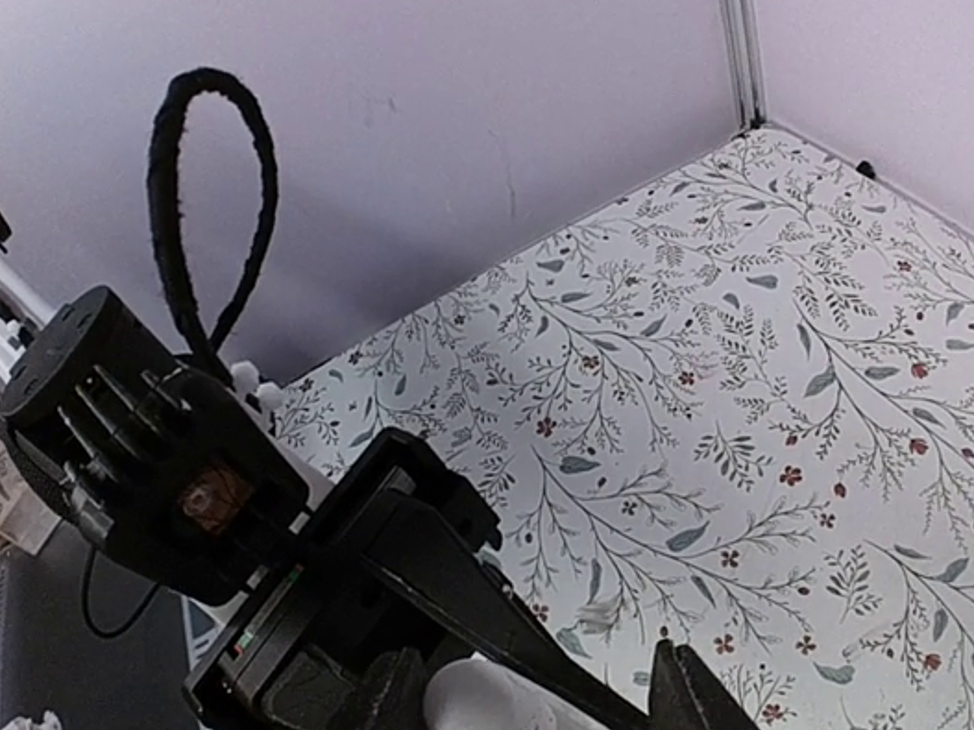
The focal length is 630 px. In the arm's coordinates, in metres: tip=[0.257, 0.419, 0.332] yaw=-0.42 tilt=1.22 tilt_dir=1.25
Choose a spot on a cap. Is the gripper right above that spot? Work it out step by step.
Cap: at (487, 710)
Going straight down, the gripper lands at: (577, 712)
Offset right in the image ≈ -0.014 m
Offset up in the image ≈ -0.001 m
Image right, in the arm's axes = (cos(yaw), sin(yaw)) = (cos(-0.42), sin(-0.42)) = (0.913, -0.408)
Image up, in the arm's axes = (-sin(yaw), cos(yaw)) = (0.408, 0.913)
Move = offset right × image right + offset up × image up = -0.014 × (0.913, -0.408) + (-0.001) × (0.408, 0.913) = (-0.013, 0.005) m
Target = tip + move = (0.257, 0.419) + (-0.013, 0.005) = (0.244, 0.424) m
Distance to move = √((-0.013)² + 0.005²) = 0.014 m
Lined up (within 0.02 m)? 0.014 < 0.02, so yes
